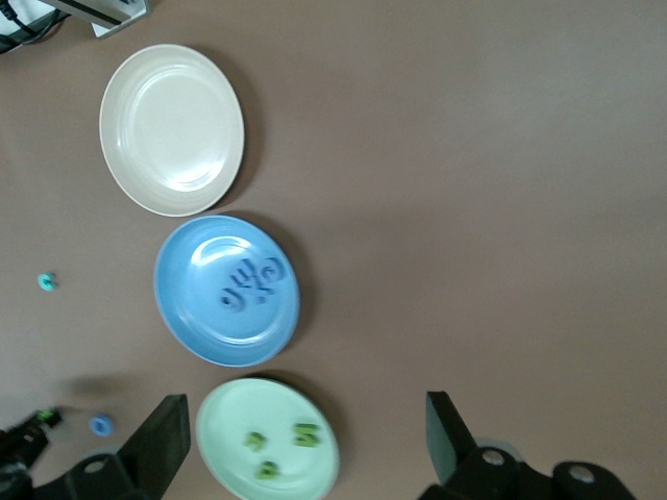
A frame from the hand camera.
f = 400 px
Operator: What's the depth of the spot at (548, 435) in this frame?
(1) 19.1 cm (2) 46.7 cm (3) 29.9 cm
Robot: 2
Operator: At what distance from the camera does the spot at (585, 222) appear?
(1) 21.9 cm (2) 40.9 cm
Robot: 2
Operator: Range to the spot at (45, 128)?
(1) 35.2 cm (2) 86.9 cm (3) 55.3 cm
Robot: 3
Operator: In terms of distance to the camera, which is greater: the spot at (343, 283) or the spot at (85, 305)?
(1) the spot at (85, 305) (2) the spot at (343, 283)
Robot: 1
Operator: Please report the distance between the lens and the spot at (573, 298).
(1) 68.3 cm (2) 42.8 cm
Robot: 2
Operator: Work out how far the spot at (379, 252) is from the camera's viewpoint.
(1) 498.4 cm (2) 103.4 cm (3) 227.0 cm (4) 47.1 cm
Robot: 4
